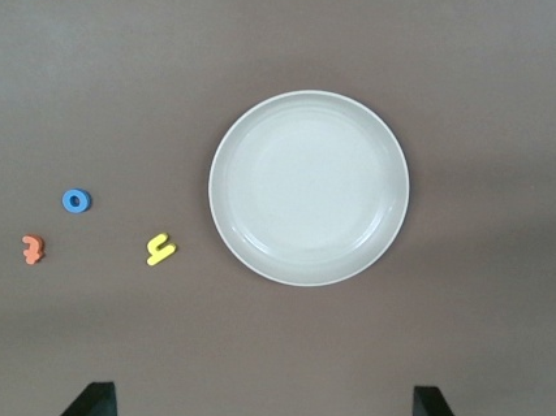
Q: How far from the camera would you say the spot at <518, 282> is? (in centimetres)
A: about 54.1 cm
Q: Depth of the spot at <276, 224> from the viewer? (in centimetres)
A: about 52.8 cm
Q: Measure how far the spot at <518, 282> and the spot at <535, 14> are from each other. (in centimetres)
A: about 27.9 cm
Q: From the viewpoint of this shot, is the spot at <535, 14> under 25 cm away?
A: no
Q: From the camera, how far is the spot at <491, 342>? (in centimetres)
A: about 55.9 cm
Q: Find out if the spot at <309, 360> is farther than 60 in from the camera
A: no
